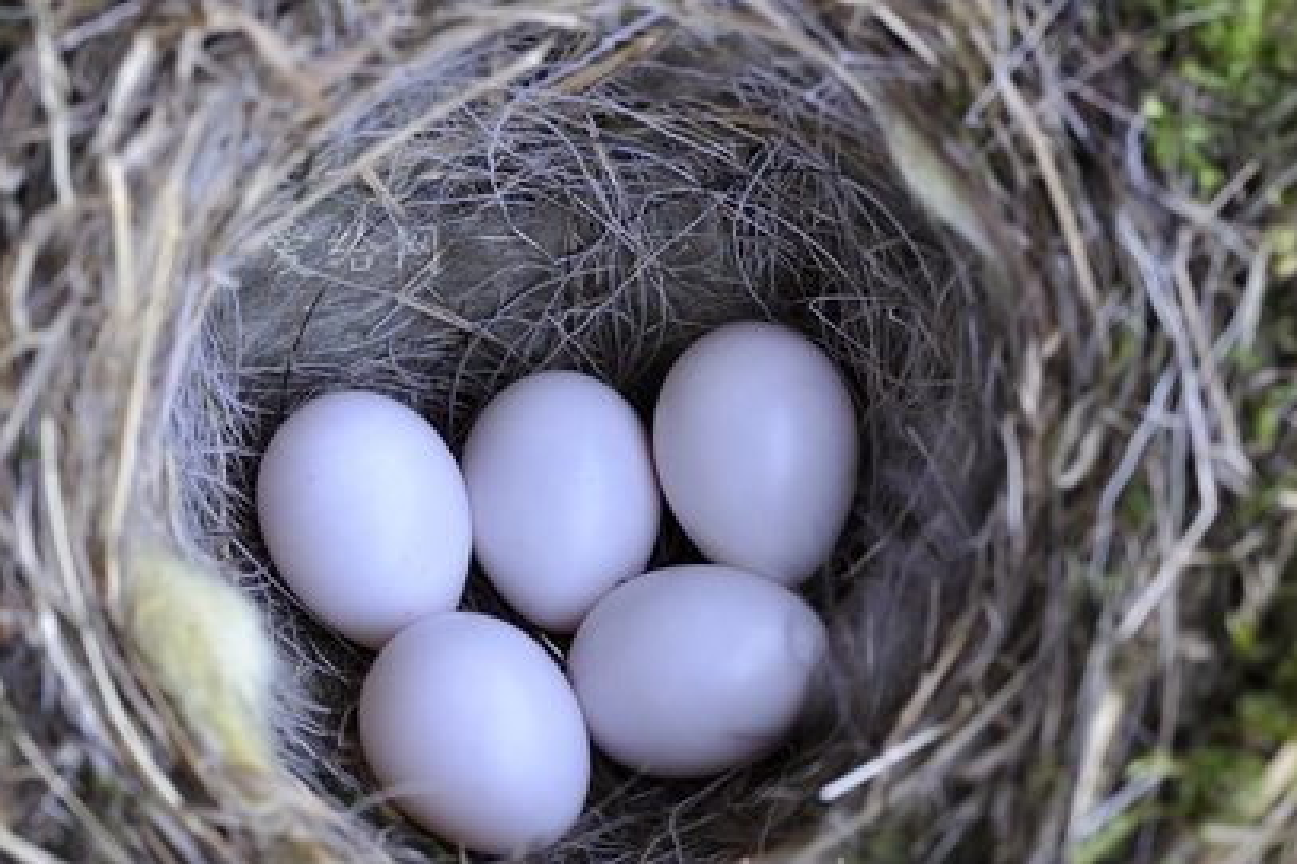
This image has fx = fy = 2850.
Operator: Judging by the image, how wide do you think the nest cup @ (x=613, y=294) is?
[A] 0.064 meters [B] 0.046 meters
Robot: A
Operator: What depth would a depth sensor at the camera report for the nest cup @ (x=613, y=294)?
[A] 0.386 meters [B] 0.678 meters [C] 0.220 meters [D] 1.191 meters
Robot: C
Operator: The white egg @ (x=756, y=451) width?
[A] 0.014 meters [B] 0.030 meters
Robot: A
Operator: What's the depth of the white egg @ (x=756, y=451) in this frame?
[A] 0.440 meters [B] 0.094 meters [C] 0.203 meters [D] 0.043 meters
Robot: C
